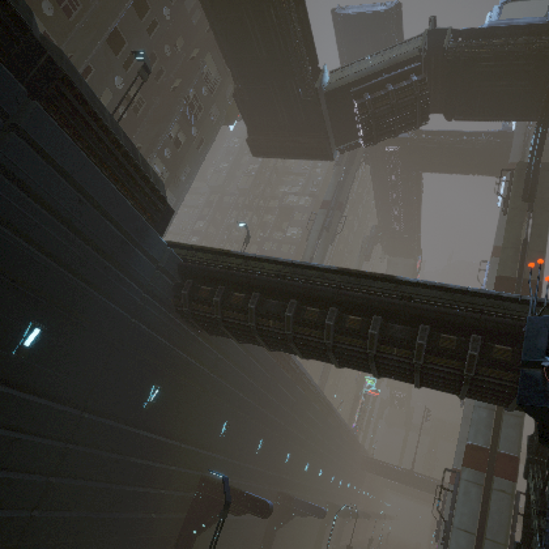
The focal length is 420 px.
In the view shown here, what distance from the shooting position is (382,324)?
472 inches

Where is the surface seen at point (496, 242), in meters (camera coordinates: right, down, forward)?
(18.34, -2.54, 34.31)

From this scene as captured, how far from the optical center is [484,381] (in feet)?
36.1

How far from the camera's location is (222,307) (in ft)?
46.9

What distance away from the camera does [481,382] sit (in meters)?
11.0

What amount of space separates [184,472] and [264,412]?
7.58m

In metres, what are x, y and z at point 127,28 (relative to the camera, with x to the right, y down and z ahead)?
(-8.01, -13.38, 24.31)

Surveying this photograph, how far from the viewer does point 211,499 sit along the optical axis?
1812 centimetres

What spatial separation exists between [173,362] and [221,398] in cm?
468

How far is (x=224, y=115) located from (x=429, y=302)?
94.1 ft

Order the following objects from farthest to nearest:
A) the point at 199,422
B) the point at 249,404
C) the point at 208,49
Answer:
the point at 208,49
the point at 249,404
the point at 199,422

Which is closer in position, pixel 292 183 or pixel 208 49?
pixel 208 49

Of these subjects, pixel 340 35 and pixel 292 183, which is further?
pixel 292 183

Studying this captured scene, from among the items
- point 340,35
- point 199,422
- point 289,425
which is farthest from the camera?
point 340,35

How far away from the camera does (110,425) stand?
13.3m

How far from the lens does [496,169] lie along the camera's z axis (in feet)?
144

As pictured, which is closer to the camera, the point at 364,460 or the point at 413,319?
the point at 413,319

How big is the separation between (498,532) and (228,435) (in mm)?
12871

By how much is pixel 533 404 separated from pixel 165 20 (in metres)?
29.2

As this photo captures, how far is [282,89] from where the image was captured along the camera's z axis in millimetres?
25719

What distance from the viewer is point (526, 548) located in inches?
414

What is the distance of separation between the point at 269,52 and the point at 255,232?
45161 mm

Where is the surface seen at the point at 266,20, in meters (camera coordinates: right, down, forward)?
(-0.38, -12.81, 22.36)
